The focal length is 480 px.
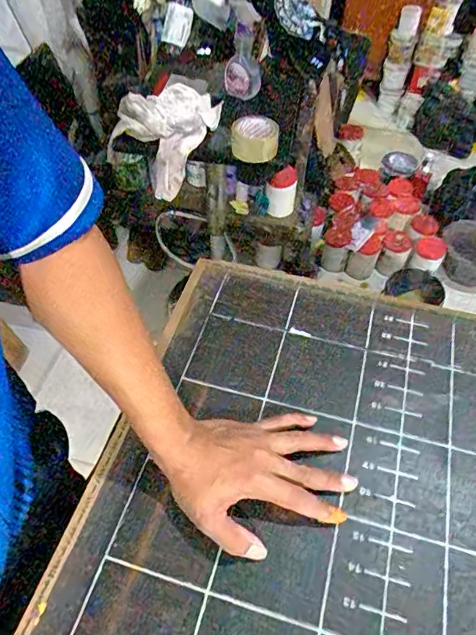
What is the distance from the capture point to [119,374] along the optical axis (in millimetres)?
422

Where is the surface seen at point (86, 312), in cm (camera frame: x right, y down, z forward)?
(-12.7, -0.4, 40.0)

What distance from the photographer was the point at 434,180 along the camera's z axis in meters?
1.964

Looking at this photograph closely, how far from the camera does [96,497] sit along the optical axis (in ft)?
1.551

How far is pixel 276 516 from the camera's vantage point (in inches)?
18.39

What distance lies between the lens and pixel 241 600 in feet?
1.378

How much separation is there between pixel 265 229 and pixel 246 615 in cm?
144.1

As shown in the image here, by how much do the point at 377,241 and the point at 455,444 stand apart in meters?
1.404

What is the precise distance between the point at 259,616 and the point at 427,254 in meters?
1.625

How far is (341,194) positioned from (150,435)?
1815 mm

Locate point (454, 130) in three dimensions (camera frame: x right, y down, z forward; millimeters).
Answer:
(1041, -897, 2284)

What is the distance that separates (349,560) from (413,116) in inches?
96.82

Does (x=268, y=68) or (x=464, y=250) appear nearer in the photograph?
(x=268, y=68)

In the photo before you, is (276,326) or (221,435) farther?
(276,326)

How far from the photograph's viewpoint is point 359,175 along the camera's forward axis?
1.992 meters

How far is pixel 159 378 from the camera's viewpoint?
17.57 inches

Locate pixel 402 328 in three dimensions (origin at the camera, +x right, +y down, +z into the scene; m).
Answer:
(0.208, 0.013, 0.599)

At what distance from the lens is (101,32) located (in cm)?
141.2

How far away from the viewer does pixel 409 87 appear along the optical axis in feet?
7.924

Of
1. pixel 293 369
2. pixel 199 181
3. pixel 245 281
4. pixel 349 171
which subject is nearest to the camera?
pixel 293 369

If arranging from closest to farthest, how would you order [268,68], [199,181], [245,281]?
[245,281] < [268,68] < [199,181]

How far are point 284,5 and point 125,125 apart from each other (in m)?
0.593
